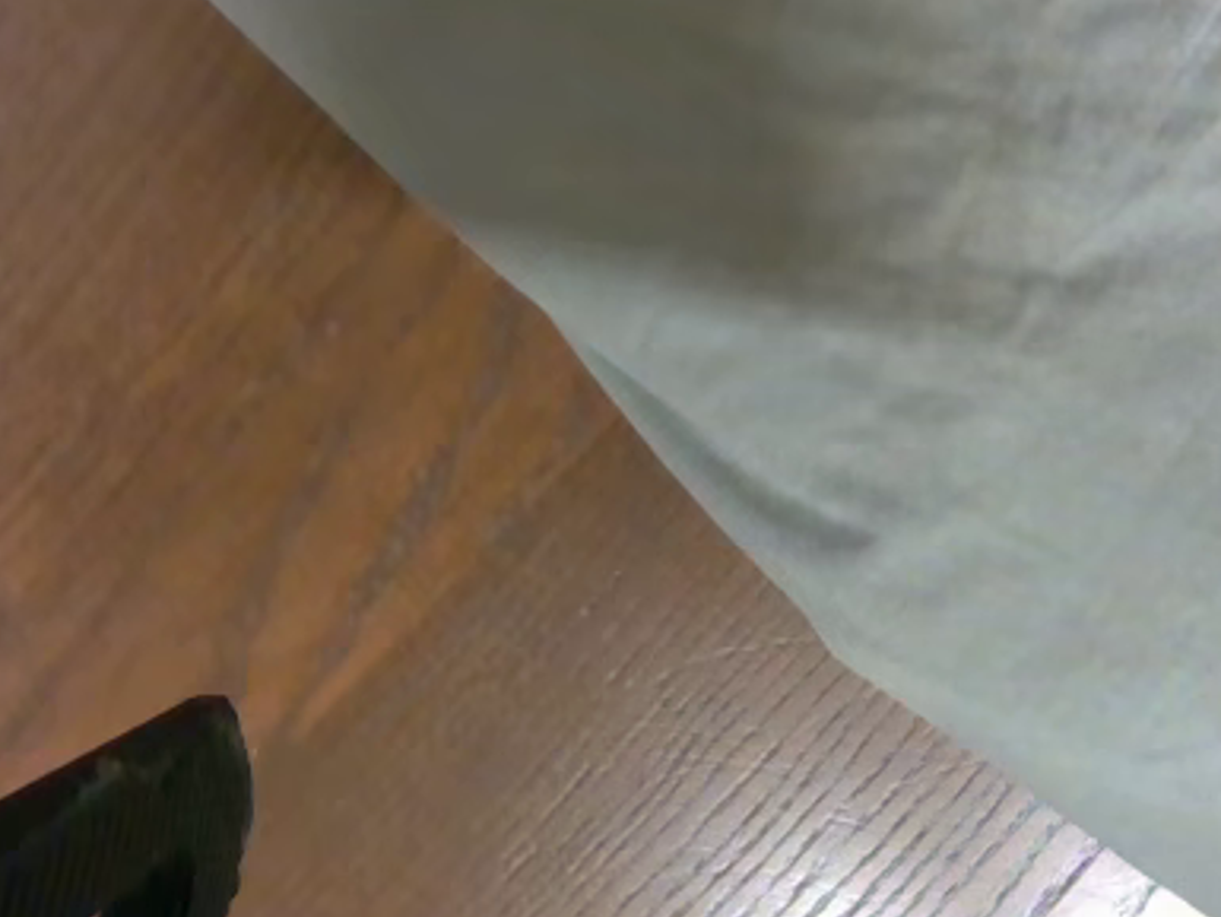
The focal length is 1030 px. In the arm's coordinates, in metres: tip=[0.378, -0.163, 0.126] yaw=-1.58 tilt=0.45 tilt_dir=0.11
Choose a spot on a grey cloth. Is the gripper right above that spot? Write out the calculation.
Grey cloth: at (1117, 201)
Going straight down, the gripper lands at: (778, 592)
Gap right in the image ≈ 0.061 m
Gap up in the image ≈ 0.073 m
Image right, in the arm's axes = (cos(yaw), sin(yaw)) = (cos(-1.58), sin(-1.58)) = (-0.009, -1.000)
Image up, in the arm's axes = (-sin(yaw), cos(yaw)) = (1.000, -0.009)
Move = gap right × image right + gap up × image up = 0.061 × (-0.009, -1.000) + 0.073 × (1.000, -0.009) = (0.072, -0.062) m
Goal = tip + move = (0.378, -0.163) + (0.072, -0.062) = (0.450, -0.225) m
Distance to move = √(0.072² + (-0.062)²) = 0.095 m
Lined up (within 0.02 m)? 0.095 ≥ 0.02, so no
